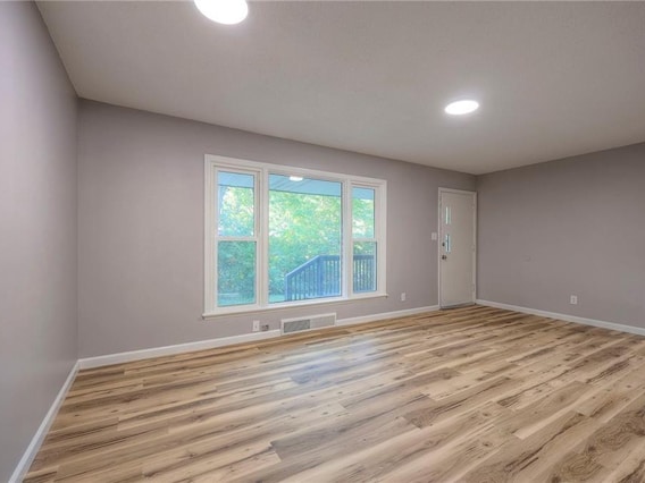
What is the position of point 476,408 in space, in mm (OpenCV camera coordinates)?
(1025, 1118, 2068)

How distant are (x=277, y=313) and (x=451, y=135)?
113 inches

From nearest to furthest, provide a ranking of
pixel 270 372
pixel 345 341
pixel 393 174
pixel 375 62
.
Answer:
pixel 375 62 < pixel 270 372 < pixel 345 341 < pixel 393 174

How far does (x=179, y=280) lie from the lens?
3.05m

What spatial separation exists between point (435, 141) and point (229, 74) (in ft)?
8.31

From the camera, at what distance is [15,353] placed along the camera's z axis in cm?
138

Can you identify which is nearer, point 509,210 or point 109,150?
point 109,150

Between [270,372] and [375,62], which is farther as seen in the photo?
[270,372]

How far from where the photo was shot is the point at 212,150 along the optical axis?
321 centimetres

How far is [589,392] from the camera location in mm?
2297

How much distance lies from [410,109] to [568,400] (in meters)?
2.60

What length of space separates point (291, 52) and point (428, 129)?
1924 millimetres

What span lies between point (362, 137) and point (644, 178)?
3453 millimetres

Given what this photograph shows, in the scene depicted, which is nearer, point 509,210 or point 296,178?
point 296,178

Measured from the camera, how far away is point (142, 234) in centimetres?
288

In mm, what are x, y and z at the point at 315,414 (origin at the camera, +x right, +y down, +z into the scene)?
(-50, 1124, 2002)

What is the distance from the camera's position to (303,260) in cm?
393

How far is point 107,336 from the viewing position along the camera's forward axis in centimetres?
274

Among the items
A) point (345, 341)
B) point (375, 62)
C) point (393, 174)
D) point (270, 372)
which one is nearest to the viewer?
point (375, 62)

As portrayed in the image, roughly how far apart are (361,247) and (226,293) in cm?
197

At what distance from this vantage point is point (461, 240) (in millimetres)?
5400

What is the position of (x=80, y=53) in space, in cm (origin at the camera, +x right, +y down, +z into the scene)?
(-160, -124, 202)

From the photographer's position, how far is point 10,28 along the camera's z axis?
1.34m
